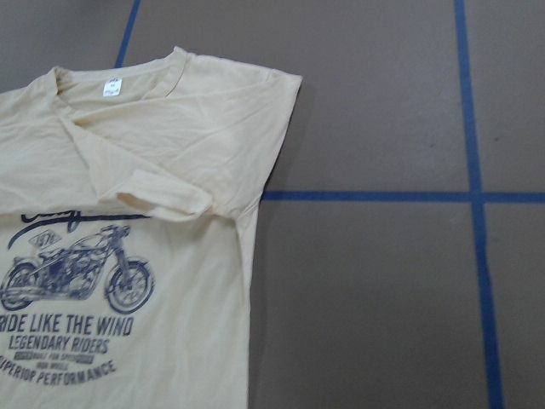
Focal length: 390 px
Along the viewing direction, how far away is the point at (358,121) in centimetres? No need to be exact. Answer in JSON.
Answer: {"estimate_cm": 39}
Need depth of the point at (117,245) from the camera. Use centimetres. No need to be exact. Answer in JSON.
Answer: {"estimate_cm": 40}
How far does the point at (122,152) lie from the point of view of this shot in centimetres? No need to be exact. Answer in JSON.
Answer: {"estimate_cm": 44}
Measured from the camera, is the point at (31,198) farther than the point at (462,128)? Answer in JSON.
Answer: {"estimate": true}
